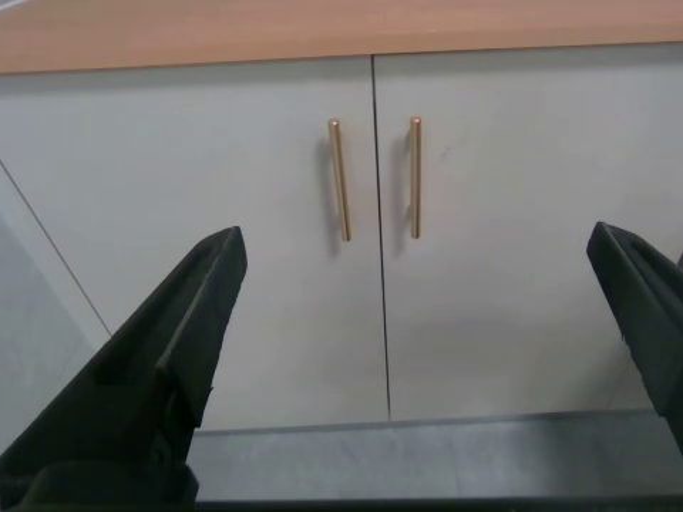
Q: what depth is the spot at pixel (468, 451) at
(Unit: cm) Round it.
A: 91 cm
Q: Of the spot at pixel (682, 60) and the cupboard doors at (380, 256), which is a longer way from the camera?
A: the cupboard doors at (380, 256)
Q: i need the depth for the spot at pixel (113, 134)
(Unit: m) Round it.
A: 0.47 m
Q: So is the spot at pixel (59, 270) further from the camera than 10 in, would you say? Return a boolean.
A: true
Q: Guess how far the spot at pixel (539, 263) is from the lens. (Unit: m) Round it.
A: 0.60 m
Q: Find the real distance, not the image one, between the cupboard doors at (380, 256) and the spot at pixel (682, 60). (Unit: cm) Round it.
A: 38 cm
